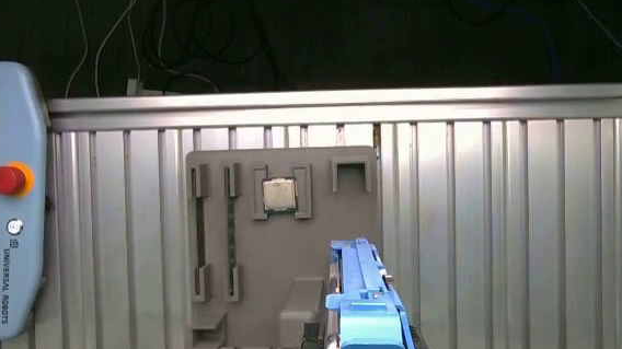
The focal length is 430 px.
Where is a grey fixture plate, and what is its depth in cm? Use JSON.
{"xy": [266, 269], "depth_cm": 47.0}
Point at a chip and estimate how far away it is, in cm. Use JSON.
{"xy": [280, 194], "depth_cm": 45.9}
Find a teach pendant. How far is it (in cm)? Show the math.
Pixel: (6, 246)
Endpoints: (15, 62), (15, 335)
Span in pixels = 335 - 62 = 273 px
Physical span ≈ 28.9 cm
Distance from the camera = focal length * physical span / span in pixels = 430 * 28.9 / 273 = 45.5 cm
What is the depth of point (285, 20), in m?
1.31
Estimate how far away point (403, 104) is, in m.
0.47
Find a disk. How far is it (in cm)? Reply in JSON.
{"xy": [365, 290], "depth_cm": 15.2}
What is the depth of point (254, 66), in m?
1.32
